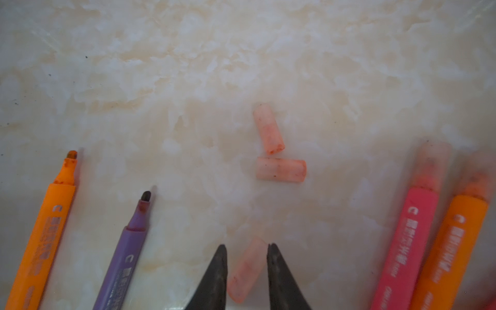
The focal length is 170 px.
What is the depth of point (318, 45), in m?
0.162
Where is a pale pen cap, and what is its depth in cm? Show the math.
Location: (245, 270)
Edges: (237, 264), (258, 276)
Apparent size = √((258 - 237)² + (276 - 264)²) = 24 px
Physical size ≈ 1.6 cm
Distance from the camera = focal length × physical size / apparent size = 170 × 1.6 / 24 = 11.3 cm
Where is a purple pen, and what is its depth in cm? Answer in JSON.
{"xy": [126, 247], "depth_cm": 11.9}
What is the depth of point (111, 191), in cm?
14.2
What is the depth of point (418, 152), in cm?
13.4
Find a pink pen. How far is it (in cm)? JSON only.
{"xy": [413, 228], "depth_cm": 11.2}
